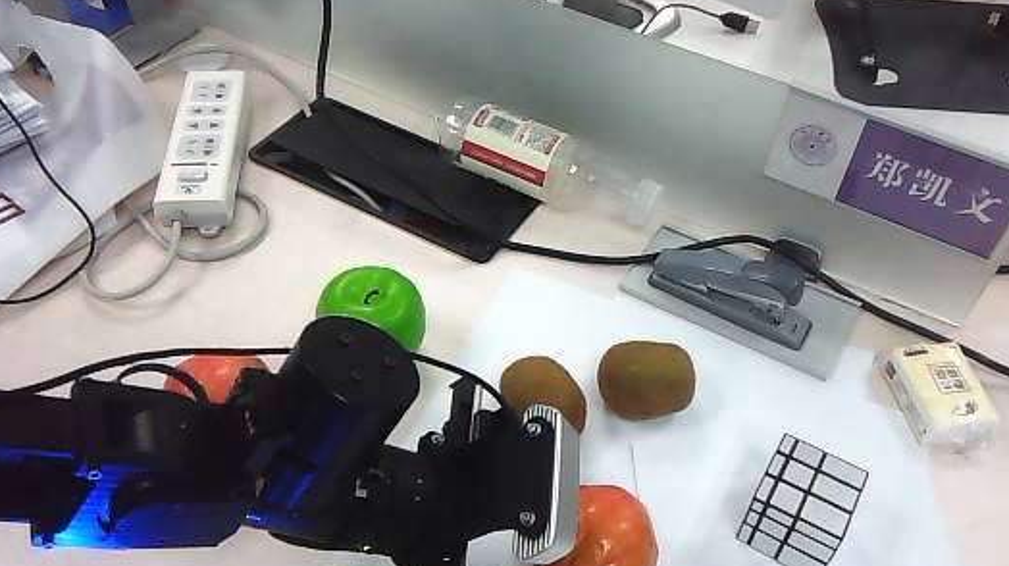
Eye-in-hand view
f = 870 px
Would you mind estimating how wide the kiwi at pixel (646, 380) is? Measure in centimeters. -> 6.9 centimetres
